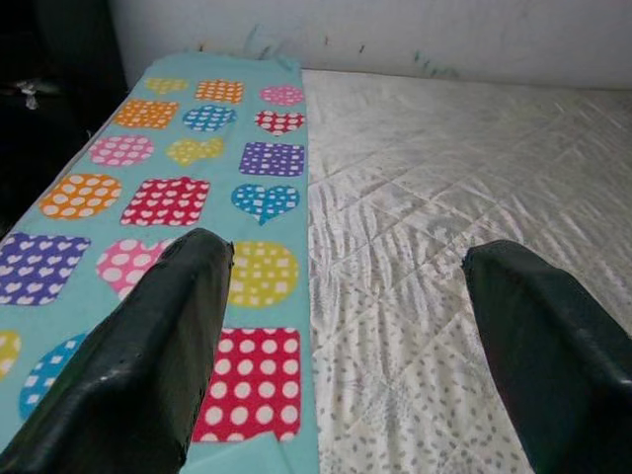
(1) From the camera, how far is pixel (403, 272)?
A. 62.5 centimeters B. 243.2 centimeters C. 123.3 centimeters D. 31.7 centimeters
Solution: A. 62.5 centimeters
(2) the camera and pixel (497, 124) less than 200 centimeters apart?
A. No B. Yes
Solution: B. Yes
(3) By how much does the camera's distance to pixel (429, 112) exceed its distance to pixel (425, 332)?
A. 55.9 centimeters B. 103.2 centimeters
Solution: A. 55.9 centimeters
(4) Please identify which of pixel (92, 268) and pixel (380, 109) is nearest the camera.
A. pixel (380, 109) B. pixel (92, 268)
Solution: B. pixel (92, 268)
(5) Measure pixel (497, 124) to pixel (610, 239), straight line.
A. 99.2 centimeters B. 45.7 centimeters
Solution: B. 45.7 centimeters
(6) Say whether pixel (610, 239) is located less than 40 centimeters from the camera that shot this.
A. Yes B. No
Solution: B. No
